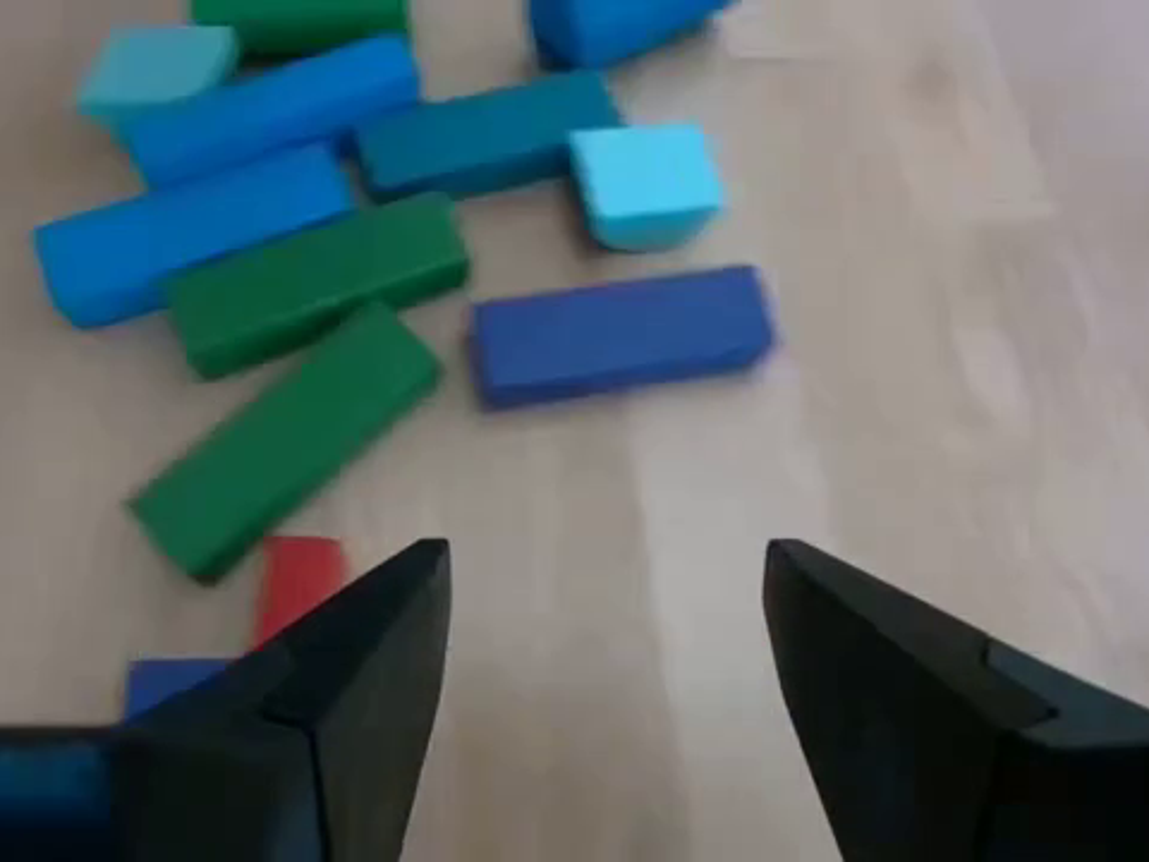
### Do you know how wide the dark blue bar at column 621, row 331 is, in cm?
2.7 centimeters.

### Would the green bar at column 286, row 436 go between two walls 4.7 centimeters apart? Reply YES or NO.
YES.

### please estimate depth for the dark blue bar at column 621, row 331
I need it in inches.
7.5 inches.

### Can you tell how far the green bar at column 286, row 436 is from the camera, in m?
0.176 meters.

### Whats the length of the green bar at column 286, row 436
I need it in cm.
7.4 centimeters.

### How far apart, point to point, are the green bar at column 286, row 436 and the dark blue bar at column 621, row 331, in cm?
8.3 centimeters.

